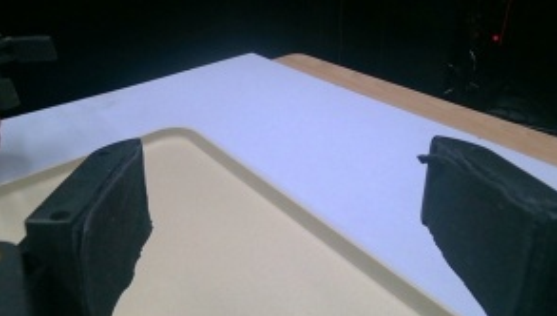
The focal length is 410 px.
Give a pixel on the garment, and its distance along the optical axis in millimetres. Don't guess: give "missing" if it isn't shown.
missing
Does this frame include the tray?
yep
Quick one: pixel 485,29 nearer the lens than pixel 548,315?
nope
